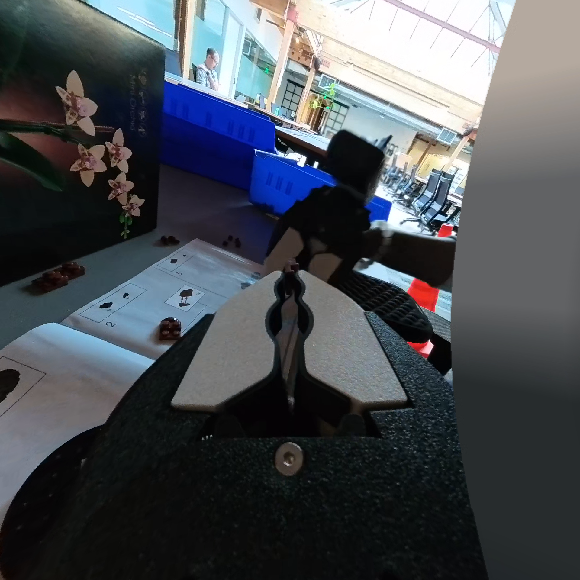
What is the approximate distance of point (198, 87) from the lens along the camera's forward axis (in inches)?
107.42

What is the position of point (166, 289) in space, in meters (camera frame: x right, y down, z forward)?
(-0.126, 0.000, 0.249)

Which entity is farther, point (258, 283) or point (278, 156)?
point (278, 156)

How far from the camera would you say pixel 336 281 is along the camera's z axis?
0.24m

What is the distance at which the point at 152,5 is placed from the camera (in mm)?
3559

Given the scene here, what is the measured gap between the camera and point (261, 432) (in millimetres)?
169

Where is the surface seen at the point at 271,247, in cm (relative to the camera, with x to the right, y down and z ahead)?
(-1.9, -4.5, 25.6)

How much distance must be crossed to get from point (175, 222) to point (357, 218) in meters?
0.27

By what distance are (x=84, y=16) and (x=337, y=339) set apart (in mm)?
267

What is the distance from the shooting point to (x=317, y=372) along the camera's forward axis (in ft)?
0.23

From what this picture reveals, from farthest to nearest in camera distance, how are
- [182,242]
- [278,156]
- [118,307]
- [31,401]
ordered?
[278,156], [182,242], [118,307], [31,401]

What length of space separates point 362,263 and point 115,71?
416 mm

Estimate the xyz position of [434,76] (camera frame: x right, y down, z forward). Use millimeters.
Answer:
(2899, -4272, 4870)

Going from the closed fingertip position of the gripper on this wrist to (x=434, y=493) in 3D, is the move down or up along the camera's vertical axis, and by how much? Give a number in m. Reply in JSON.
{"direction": "down", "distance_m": 0.046}

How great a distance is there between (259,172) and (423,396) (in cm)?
50.5

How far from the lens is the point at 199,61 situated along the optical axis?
13.907ft

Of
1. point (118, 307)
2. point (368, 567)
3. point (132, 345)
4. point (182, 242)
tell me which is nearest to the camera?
point (368, 567)

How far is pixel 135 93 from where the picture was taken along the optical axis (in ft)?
0.72

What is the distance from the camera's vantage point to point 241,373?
0.237ft

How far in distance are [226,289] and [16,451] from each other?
0.19 meters

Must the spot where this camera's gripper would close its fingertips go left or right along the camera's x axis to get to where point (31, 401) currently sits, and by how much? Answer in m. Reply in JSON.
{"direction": "left", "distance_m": 0.148}

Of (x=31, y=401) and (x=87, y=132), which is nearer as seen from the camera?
(x=31, y=401)

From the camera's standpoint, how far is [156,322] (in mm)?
213

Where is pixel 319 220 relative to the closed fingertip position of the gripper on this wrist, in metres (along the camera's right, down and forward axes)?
(0.031, -0.064, 0.110)

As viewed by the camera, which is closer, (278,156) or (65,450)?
(65,450)

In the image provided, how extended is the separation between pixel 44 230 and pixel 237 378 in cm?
23.9

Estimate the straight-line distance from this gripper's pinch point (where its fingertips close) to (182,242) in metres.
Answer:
0.24
